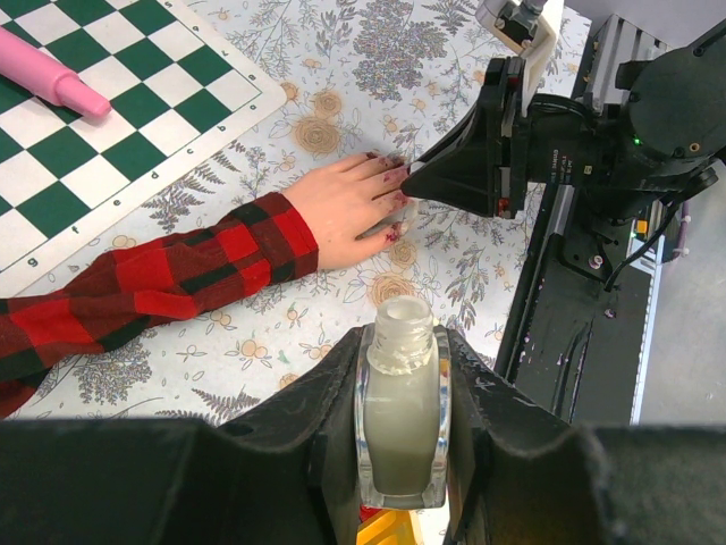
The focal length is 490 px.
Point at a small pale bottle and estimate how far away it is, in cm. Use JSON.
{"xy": [401, 368], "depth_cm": 10.6}
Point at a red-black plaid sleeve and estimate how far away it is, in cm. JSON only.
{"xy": [150, 284], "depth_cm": 33.1}
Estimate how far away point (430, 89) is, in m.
0.532
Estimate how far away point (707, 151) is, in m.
0.243
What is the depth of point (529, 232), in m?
0.500
